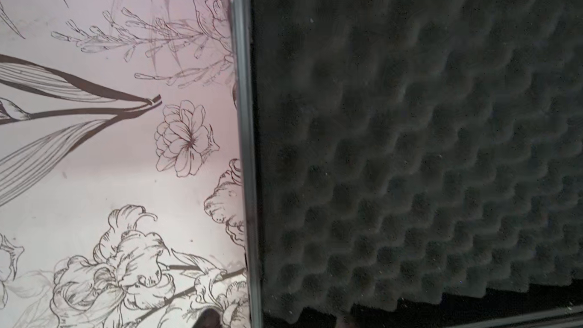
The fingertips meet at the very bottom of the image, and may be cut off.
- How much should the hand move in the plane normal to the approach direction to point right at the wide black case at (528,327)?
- Right 173 millimeters, down 95 millimeters.
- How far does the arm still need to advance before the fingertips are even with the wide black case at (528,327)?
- 66 millimeters.
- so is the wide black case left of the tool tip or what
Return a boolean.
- False
